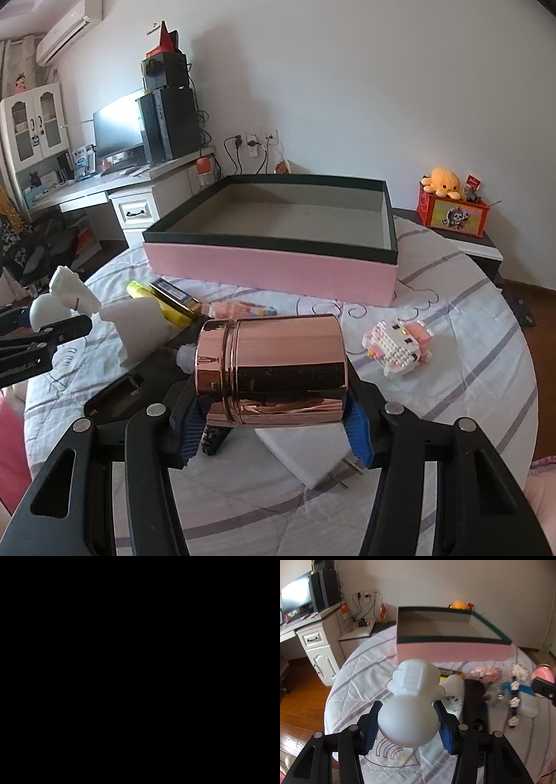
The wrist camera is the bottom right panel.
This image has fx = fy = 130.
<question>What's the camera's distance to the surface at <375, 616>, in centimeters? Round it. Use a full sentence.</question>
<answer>The surface at <375, 616> appears at a camera distance of 118 cm.</answer>
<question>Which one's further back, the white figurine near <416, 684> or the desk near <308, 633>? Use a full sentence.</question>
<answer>Between the white figurine near <416, 684> and the desk near <308, 633>, the greater distance from the camera belongs to the desk.</answer>
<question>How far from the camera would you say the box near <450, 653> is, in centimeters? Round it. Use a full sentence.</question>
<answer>The distance between the lens and the box near <450, 653> is 24 cm.</answer>
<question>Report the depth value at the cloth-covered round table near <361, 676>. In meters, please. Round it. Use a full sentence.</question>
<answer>Relative to the camera, the cloth-covered round table near <361, 676> sits at a depth of 0.21 m.</answer>
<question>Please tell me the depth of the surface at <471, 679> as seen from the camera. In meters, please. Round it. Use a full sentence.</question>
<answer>From the viewpoint of this photo, the surface at <471, 679> is 0.21 m away.</answer>
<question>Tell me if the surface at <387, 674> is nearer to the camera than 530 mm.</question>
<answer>Yes</answer>
